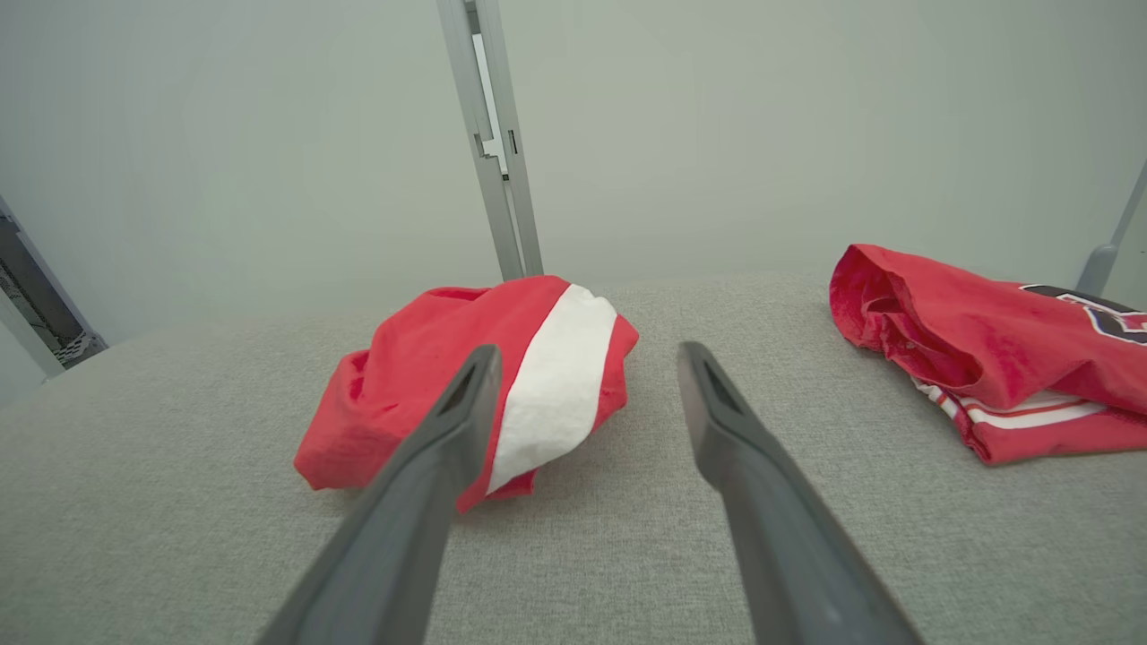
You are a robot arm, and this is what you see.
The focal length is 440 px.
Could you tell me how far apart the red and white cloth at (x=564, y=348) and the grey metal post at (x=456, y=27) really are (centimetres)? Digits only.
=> 61.4
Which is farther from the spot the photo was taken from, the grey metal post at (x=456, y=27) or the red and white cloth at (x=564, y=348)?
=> grey metal post
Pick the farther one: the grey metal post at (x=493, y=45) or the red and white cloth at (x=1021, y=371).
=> grey metal post
